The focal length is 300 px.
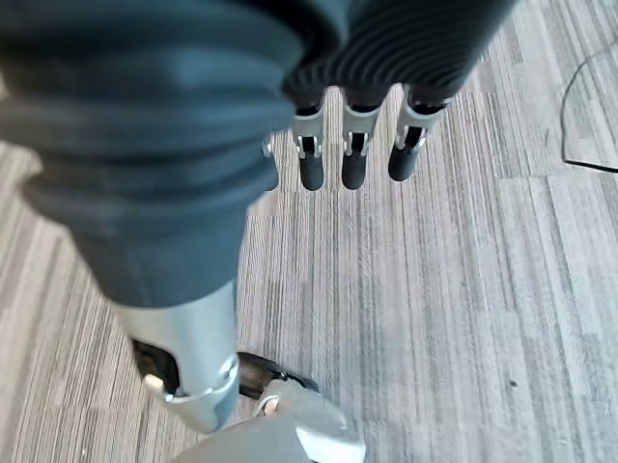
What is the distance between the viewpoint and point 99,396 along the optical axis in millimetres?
663

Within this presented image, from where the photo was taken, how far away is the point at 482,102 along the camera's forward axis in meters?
0.731

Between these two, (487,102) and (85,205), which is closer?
(85,205)

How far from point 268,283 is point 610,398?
65.3 centimetres

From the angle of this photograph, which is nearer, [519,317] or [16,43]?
[16,43]

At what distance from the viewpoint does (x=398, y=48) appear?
63 mm

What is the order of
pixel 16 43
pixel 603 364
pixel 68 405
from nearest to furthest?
pixel 16 43 → pixel 603 364 → pixel 68 405

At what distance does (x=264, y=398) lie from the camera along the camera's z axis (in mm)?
512

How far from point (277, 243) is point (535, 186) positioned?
22.34 inches

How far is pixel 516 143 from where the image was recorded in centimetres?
68.7

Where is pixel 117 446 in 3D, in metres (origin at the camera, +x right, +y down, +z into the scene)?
(-0.363, 0.412, 0.626)

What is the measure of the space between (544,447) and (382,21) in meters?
0.723

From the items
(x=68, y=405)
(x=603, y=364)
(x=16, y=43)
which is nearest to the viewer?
(x=16, y=43)

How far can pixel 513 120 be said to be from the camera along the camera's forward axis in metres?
0.706

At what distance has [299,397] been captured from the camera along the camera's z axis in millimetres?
512

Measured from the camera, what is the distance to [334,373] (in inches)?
23.52

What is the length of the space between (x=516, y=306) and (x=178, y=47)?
0.716 metres

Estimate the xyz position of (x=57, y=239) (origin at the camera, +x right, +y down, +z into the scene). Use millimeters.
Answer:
(-625, -16, 807)

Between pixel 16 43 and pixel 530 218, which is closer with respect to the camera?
pixel 16 43

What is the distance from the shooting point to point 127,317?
61mm

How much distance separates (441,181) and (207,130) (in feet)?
2.419

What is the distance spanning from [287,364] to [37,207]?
0.603 metres

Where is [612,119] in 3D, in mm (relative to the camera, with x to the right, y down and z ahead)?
(715, -285, 673)
